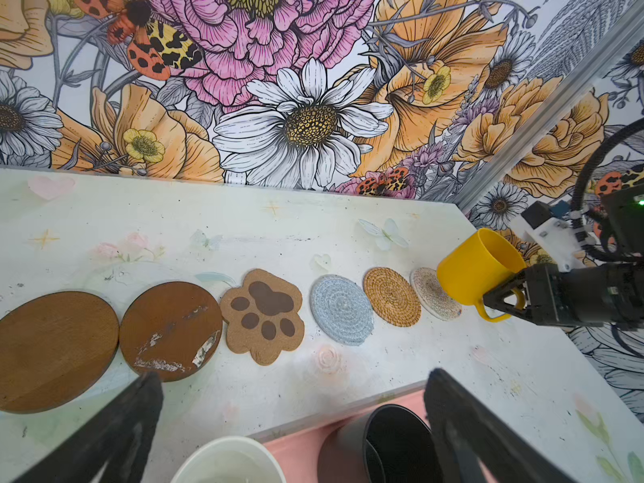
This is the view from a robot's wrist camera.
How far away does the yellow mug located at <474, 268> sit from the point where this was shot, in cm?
about 42.6 cm

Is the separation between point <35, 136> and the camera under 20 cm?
no

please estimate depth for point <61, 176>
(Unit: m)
about 0.364 m

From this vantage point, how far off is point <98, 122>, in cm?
about 36.8 cm

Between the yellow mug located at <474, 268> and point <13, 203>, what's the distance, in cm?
about 64.0 cm

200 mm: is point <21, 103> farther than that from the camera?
yes

